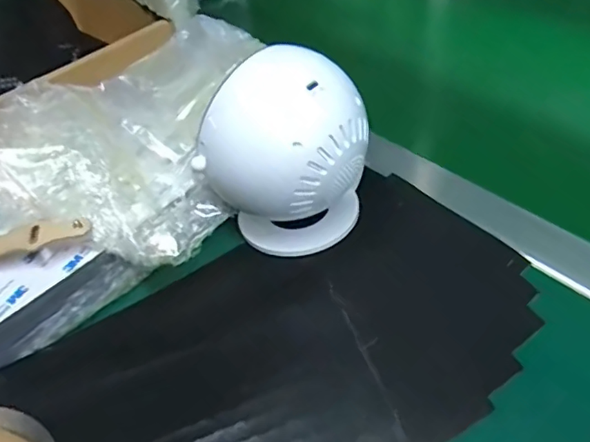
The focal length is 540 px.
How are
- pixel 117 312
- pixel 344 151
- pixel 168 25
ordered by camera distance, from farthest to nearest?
pixel 168 25, pixel 117 312, pixel 344 151

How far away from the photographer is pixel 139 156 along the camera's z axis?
0.389m

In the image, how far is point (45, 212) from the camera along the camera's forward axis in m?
0.350

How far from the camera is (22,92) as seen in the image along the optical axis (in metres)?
0.388

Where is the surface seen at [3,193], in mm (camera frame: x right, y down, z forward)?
(-186, -18, 353)

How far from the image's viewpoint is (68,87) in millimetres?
396

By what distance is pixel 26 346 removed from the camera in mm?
332

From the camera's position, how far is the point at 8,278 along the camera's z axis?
0.333 meters

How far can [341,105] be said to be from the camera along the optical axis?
30.5 centimetres

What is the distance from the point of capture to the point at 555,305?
0.316 m

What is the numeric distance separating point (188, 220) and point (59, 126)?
0.363 feet

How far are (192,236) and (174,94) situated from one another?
0.134m

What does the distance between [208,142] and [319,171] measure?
0.219ft

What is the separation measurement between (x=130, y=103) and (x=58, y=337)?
0.575ft

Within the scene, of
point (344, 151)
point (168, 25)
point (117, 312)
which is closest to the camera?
point (344, 151)

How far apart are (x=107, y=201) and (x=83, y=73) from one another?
13.1cm

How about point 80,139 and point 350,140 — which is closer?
point 350,140

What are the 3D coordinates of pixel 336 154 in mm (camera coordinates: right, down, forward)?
(24, -38, 305)

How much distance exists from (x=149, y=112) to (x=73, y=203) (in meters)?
0.098

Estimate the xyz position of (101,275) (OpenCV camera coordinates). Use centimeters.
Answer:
(-12.0, 3.4, 34.4)

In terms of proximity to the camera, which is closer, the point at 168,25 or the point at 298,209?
the point at 298,209

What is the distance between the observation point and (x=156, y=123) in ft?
1.314

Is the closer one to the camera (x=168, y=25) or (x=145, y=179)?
(x=145, y=179)
